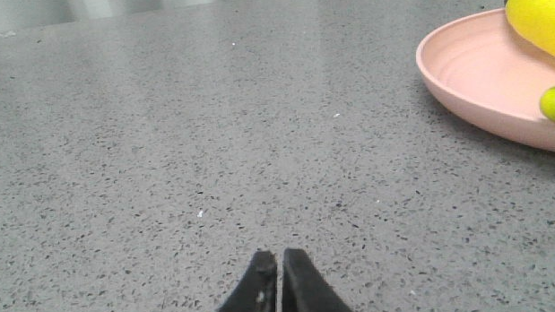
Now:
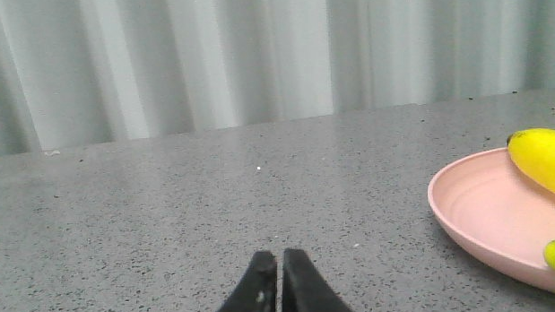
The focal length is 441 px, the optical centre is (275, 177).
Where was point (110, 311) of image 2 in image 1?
[75, 184]
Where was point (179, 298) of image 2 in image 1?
[149, 170]
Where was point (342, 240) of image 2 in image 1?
[321, 111]
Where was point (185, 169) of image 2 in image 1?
[153, 46]
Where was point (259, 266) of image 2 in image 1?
on the gripper
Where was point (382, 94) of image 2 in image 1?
out of view
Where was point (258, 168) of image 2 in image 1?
[233, 43]
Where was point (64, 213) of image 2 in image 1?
[21, 93]
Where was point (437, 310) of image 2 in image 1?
[419, 172]
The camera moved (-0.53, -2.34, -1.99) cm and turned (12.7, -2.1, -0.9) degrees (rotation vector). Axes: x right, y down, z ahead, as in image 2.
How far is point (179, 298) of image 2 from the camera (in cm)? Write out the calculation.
Same point in image 1: (149, 170)
Lens distortion: small
With the camera's turn undone = (149, 170) rotated by (-12.7, 2.1, 0.9) degrees = (163, 267)
Disparity in y = 267 − 298 = -31 px
Pixels from centre = 267 − 177 = 90 px
Depth = (focal length × move down − pixels from centre × move ahead) / disparity = (441 × (-2.34) − 90 × (-1.99)) / (-31) = (-1031.94 − (-179.1)) / (-31) = -852.84 / (-31) = 27.5 cm
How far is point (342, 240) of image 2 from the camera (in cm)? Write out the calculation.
Same point in image 1: (321, 111)
Lens distortion: small
With the camera's turn undone = (321, 111) rotated by (-12.7, 2.1, 0.9) degrees = (337, 210)
Disparity in y = 210 − 240 = -30 px
Pixels from centre = 210 − 177 = 33 px
Depth = (focal length × move down − pixels from centre × move ahead) / disparity = (441 × (-2.34) − 33 × (-1.99)) / (-30) = (-1031.94 − (-65.67)) / (-30) = -966.27 / (-30) = 32.2 cm
